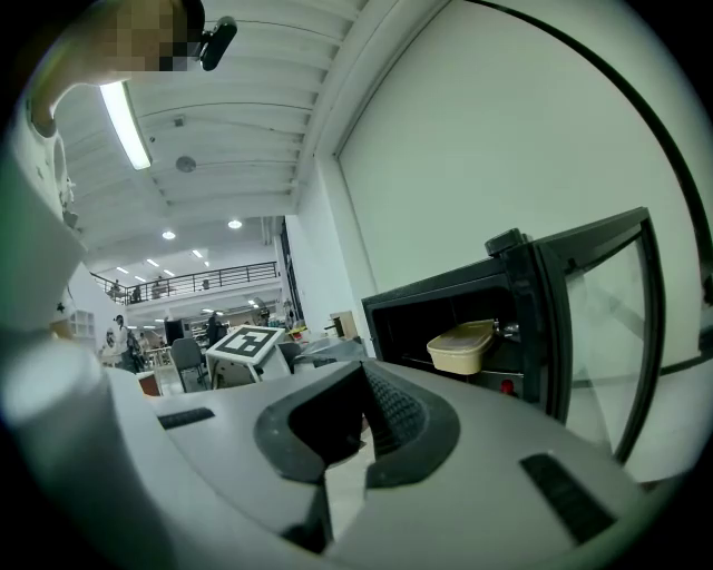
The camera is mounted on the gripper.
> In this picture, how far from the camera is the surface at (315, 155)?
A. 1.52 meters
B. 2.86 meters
A.
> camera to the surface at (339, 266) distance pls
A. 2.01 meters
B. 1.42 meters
B.
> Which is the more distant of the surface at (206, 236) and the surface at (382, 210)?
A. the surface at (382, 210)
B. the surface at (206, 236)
B.
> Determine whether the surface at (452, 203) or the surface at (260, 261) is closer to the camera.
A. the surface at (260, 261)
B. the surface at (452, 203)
B.
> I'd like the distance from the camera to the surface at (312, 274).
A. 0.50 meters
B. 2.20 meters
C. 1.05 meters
B.
